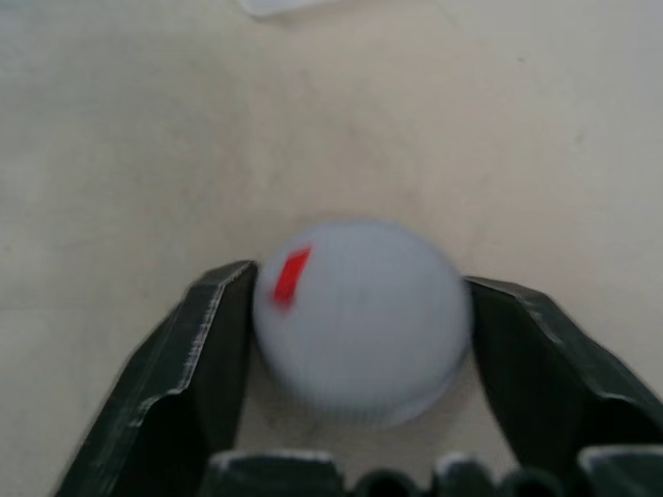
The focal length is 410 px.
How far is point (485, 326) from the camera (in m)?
0.084
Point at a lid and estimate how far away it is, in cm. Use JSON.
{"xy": [361, 319], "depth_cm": 8.1}
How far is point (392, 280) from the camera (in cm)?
8.7
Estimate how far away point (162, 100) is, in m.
0.138
